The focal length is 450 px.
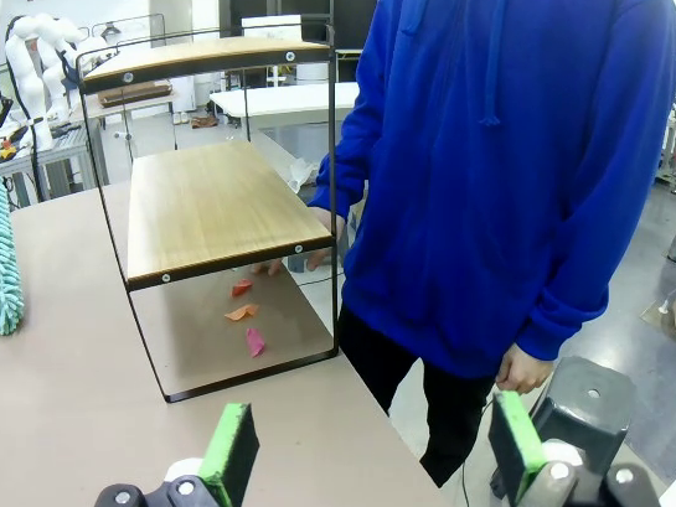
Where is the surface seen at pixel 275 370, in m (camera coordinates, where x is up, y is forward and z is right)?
(-0.133, 0.496, -0.072)

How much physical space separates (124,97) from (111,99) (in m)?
0.11

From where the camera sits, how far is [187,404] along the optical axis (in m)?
0.45

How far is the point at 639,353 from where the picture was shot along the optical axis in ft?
5.39

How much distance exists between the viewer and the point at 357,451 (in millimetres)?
400

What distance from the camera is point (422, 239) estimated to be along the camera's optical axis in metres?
0.58

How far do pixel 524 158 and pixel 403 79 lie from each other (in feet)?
0.58

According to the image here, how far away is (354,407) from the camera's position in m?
0.45

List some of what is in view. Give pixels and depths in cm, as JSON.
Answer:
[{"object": "blue hoodie", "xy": [502, 159], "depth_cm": 44.5}, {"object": "shelf", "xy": [210, 208], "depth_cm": 49.2}]

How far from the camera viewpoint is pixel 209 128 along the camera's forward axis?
4.80 m

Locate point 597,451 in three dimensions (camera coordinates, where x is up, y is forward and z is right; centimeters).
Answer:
(-49.7, 91.8, 65.8)

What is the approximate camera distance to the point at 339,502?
35.0 centimetres

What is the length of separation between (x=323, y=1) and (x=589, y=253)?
740.6cm

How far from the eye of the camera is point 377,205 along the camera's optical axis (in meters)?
0.61

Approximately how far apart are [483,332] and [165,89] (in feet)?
7.13

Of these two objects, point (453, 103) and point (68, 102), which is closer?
point (453, 103)

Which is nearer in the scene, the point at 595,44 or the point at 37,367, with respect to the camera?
the point at 595,44

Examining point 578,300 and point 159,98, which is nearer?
point 578,300
